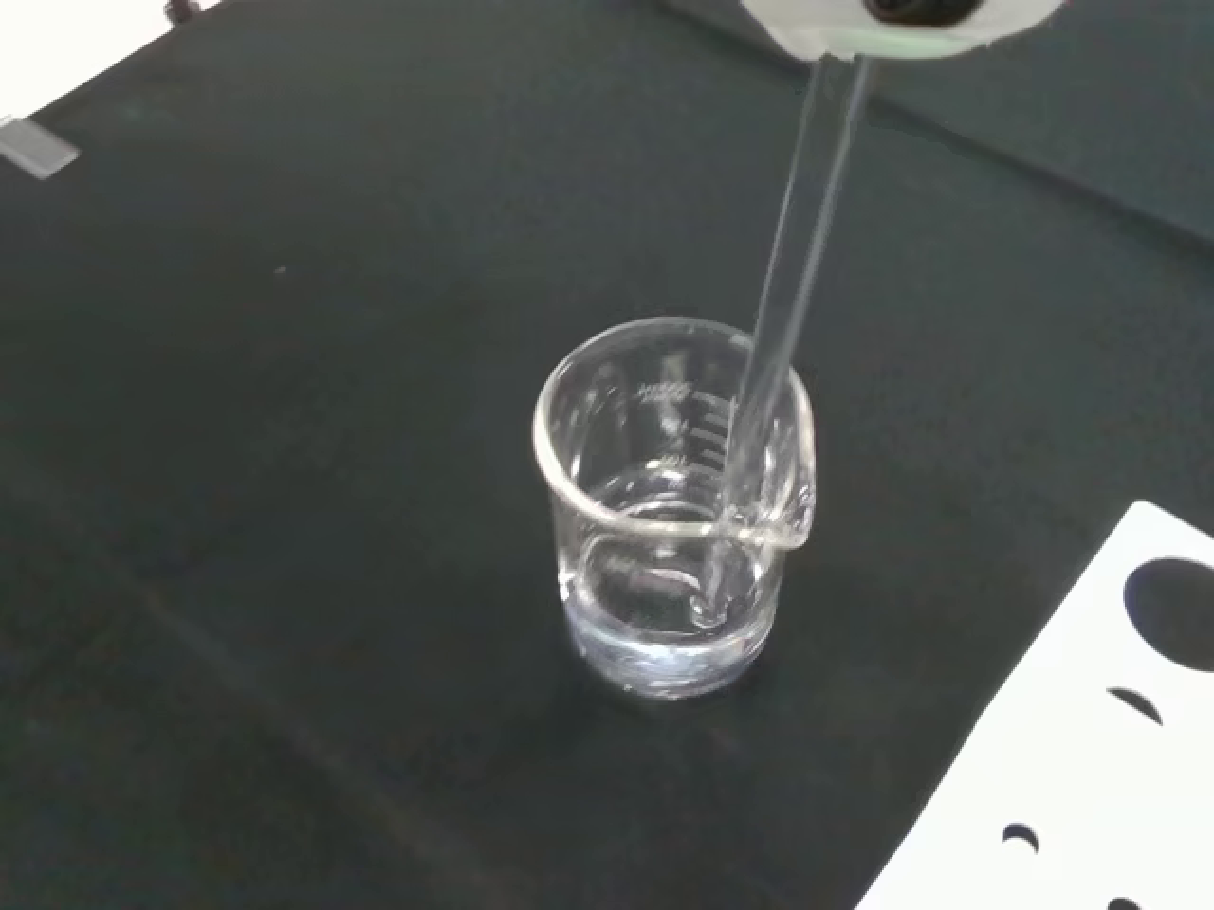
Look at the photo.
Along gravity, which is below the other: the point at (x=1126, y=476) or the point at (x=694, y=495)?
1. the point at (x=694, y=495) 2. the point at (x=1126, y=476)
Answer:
2
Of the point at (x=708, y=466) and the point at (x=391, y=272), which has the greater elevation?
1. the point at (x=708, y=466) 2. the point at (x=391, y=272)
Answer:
1
